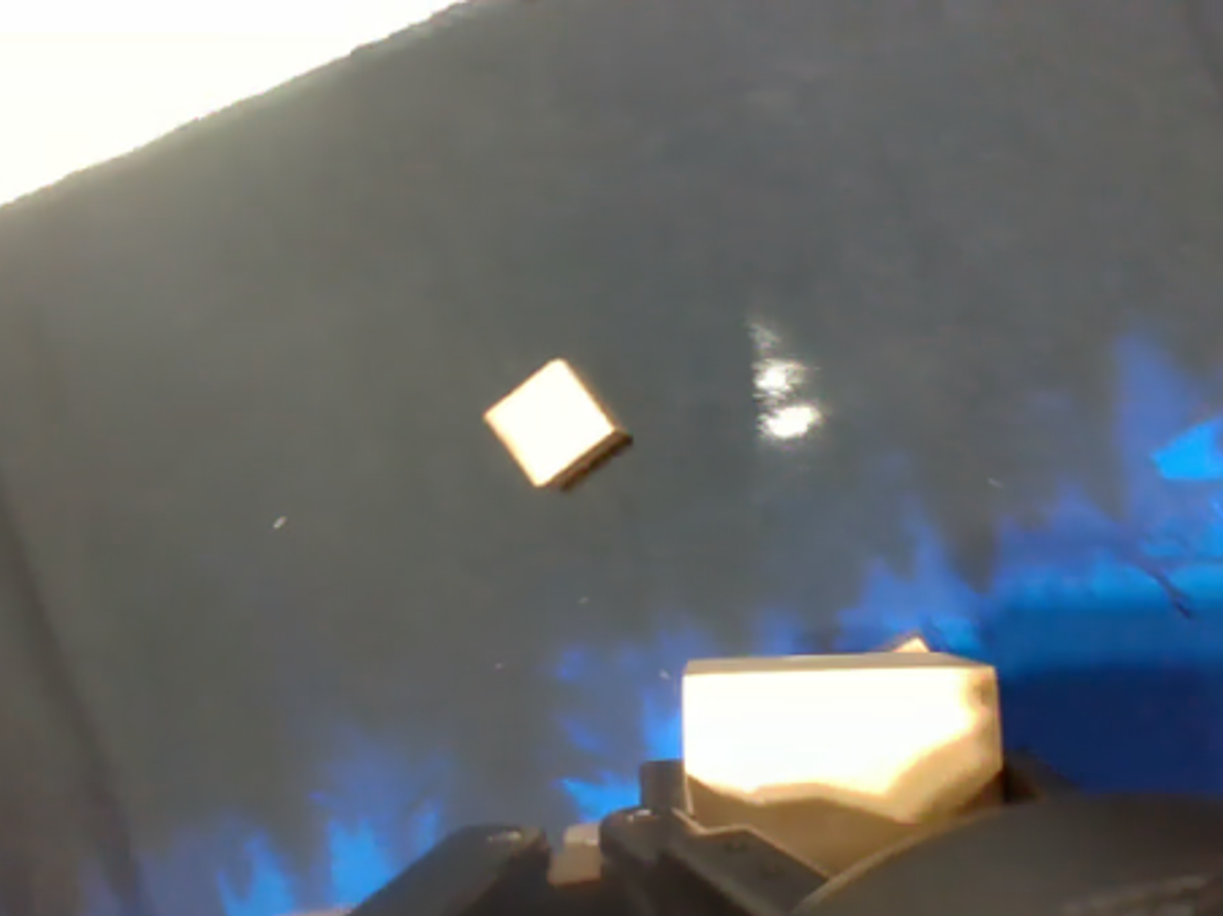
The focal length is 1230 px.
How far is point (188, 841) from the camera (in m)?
0.447
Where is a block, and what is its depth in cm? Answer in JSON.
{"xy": [553, 425], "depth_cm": 39.2}
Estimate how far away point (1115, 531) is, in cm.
38.9
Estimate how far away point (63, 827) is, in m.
0.456
